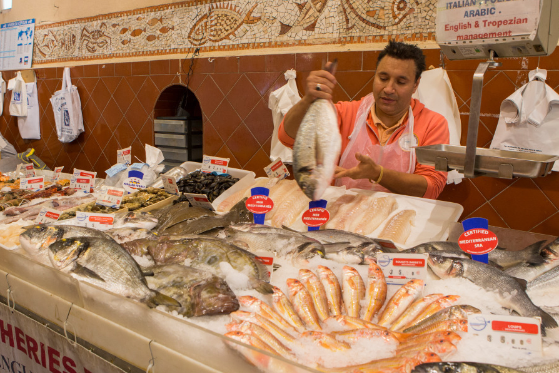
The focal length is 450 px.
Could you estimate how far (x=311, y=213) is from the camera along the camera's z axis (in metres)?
2.38

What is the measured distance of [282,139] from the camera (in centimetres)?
324

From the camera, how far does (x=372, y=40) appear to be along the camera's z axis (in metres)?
4.04

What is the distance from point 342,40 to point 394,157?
1.51 meters

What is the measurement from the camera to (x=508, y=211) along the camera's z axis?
12.2 feet

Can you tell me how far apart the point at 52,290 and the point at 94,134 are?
16.6 feet

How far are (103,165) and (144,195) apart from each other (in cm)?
335

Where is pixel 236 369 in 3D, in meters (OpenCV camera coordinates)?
(-0.12, 0.51, 1.25)

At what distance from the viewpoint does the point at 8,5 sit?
843cm

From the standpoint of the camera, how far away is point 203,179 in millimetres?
3551

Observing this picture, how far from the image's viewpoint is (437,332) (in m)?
1.34

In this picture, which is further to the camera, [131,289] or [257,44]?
[257,44]

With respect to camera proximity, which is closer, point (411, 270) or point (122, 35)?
point (411, 270)

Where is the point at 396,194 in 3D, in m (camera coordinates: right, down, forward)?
(0.71, 0.05, 2.84)

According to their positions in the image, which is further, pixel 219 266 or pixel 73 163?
pixel 73 163

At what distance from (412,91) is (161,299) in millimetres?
2229

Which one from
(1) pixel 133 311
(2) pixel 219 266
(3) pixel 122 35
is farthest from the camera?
(3) pixel 122 35

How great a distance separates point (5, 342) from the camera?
6.79 feet

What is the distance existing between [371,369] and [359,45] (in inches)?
136

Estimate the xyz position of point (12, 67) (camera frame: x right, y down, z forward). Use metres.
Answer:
(-4.55, -2.03, 7.53)

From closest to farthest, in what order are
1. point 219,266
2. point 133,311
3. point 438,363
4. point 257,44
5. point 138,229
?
1. point 438,363
2. point 133,311
3. point 219,266
4. point 138,229
5. point 257,44

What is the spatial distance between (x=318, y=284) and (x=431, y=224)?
44.4 inches

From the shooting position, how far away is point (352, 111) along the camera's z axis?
3475mm
